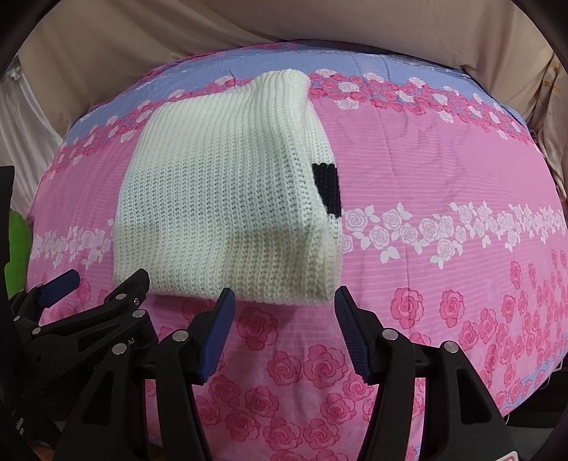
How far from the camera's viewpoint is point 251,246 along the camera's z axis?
0.553 feet

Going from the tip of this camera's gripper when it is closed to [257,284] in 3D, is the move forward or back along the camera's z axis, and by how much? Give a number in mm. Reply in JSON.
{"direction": "forward", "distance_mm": 29}

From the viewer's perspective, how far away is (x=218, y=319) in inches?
3.57

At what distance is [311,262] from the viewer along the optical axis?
0.470 ft

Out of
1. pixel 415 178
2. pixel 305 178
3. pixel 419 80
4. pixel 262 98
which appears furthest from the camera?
pixel 419 80

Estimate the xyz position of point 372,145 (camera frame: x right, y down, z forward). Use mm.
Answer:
(117, -127, 258)

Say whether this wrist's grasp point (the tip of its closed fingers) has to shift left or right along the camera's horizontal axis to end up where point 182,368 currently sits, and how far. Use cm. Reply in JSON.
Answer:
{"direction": "left", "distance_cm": 3.6}

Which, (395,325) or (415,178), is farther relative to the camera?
(415,178)

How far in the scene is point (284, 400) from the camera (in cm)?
16.6

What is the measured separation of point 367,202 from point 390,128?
0.146 meters

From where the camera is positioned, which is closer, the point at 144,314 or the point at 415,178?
the point at 144,314

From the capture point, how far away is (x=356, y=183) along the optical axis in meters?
0.238

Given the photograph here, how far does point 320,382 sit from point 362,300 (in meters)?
0.087

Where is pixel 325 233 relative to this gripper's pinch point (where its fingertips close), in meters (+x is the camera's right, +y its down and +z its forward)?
(0.026, -0.041, 0.016)

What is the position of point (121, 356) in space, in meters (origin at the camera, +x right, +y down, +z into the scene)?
(-0.060, 0.043, 0.055)

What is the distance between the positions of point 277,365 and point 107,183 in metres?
0.372

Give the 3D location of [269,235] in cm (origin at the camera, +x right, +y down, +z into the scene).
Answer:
(-1.1, -0.4, 16.2)

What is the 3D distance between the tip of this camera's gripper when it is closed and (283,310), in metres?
0.073

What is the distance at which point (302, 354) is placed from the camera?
0.592 ft

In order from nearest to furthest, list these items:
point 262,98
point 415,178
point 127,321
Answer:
point 127,321 → point 262,98 → point 415,178

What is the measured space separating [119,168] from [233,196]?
27.8cm

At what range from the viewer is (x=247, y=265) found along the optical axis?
164 millimetres

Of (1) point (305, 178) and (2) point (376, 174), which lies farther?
(2) point (376, 174)

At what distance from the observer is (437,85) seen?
0.311 m

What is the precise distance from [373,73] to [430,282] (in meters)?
0.408

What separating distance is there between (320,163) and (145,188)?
171 mm

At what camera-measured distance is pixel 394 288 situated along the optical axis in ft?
0.637
